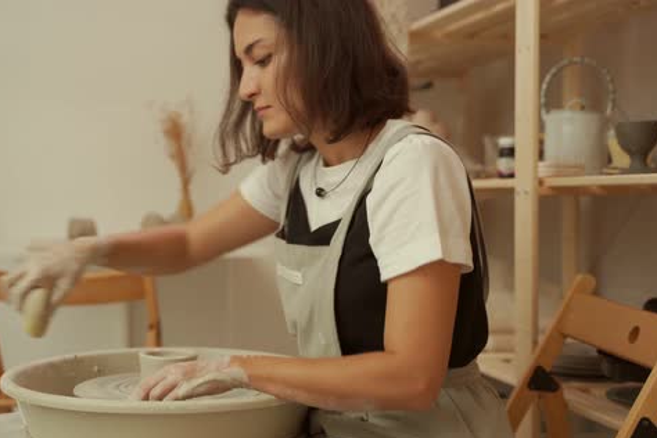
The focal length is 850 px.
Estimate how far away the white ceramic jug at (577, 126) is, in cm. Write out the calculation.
Opposite edges: (581, 56), (568, 166)
Real size ≈ 24.1 cm
Size in pixels = √((581 - 568)² + (166 - 56)²) = 111 px
Distance = focal length × real size / size in pixels = 850 × 24.1 / 111 = 184.5 cm
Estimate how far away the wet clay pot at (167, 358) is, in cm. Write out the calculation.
Opposite edges: (139, 373), (197, 353)
Real size ≈ 8.4 cm
Size in pixels = √((197 - 139)² + (373 - 353)²) = 61 px
Distance = focal length × real size / size in pixels = 850 × 8.4 / 61 = 117.0 cm
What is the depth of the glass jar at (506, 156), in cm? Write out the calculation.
Opposite edges: (505, 135), (505, 177)
Real size ≈ 9.8 cm
Size in pixels = 177 - 135 = 42 px
Distance = focal length × real size / size in pixels = 850 × 9.8 / 42 = 198.3 cm
